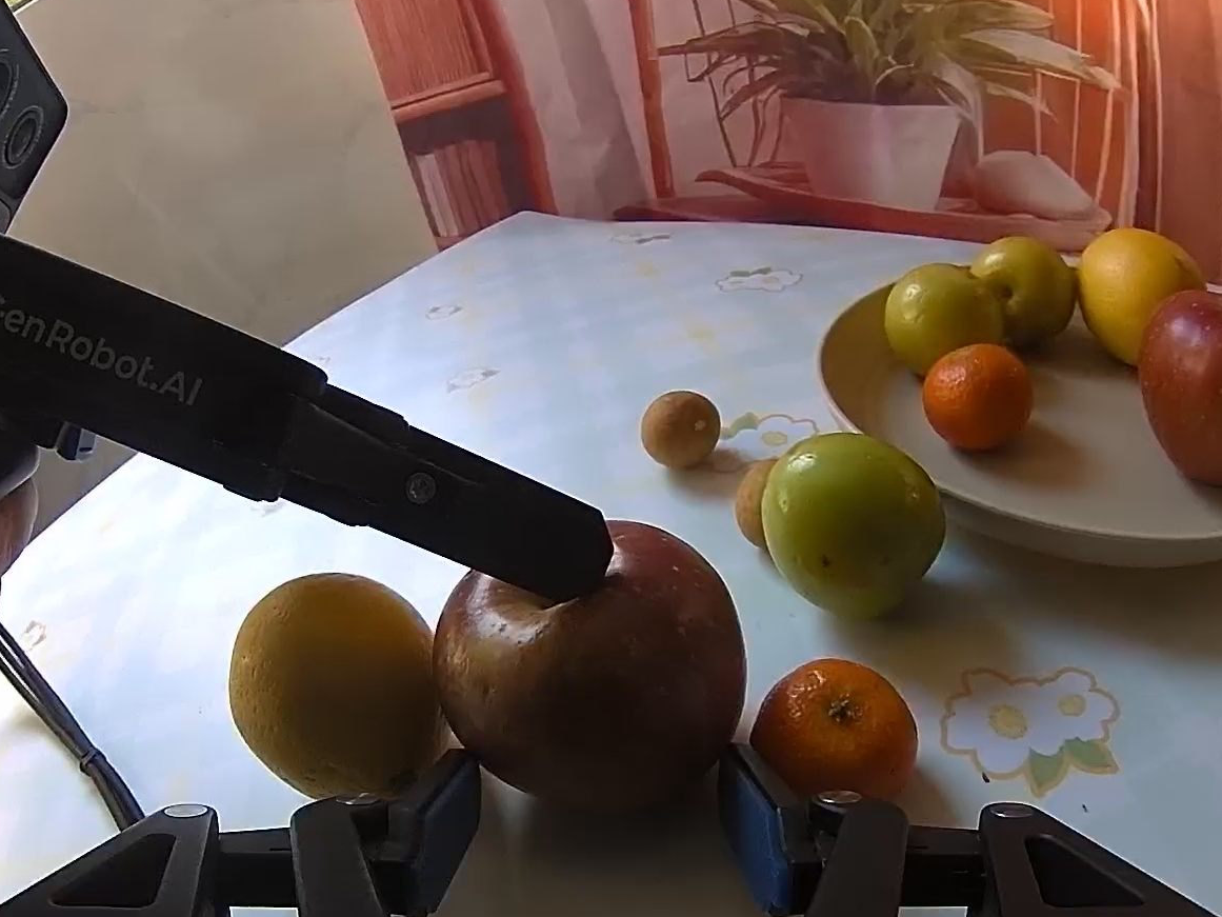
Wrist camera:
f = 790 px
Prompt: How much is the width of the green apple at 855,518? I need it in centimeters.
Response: 4.5 cm.

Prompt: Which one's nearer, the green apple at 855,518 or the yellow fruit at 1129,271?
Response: The green apple.

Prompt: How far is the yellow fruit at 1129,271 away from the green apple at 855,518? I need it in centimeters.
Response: 17.8 cm.

